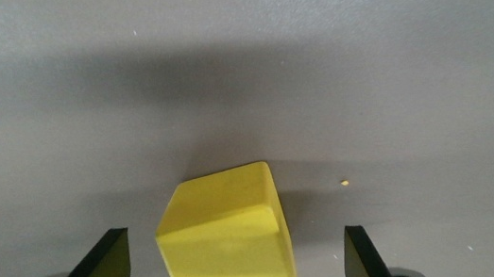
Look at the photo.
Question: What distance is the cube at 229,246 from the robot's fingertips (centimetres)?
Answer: 1.9

